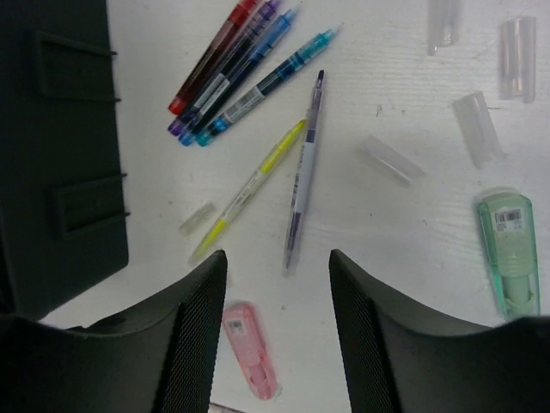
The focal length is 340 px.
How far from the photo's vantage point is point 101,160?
0.253m

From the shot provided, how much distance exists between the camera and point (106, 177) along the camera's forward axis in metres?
0.256

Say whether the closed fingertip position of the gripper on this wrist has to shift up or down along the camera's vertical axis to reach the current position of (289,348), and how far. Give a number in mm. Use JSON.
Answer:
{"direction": "down", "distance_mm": 93}

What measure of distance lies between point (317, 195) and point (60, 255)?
7.06 inches

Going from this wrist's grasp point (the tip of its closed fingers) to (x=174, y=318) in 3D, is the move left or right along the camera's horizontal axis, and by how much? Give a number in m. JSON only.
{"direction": "left", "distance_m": 0.024}

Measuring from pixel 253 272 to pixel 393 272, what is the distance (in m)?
0.104

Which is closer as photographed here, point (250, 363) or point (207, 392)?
point (207, 392)

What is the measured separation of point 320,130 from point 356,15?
0.071 meters

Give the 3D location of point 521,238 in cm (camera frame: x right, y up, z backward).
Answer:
(13.9, -1.6, -19.5)

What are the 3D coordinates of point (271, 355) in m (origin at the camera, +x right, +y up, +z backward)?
(-0.008, -0.119, -0.279)

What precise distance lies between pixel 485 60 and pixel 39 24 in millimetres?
259

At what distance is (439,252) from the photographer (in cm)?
22.2

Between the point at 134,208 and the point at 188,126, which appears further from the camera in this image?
the point at 134,208

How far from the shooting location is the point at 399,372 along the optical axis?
0.060 m

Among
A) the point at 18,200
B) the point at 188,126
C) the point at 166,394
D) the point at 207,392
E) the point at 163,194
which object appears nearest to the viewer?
the point at 166,394

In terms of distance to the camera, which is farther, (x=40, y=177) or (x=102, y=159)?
(x=102, y=159)

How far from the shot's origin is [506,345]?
0.037 metres

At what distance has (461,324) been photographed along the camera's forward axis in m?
0.076

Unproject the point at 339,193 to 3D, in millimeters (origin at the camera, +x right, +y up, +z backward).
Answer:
(39, 13, -231)

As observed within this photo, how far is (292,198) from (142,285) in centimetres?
16.3

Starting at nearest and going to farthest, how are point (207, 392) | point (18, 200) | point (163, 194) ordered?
point (207, 392) < point (18, 200) < point (163, 194)

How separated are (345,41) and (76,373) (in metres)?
0.217

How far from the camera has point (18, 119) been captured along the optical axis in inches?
7.49

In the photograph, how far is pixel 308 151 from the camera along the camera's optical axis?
0.226 meters

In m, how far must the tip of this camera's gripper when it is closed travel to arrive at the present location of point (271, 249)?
0.107

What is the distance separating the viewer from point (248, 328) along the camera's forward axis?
0.266 m

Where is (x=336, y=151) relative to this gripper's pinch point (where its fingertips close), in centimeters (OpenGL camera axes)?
(3.8, 5.8, -7.6)
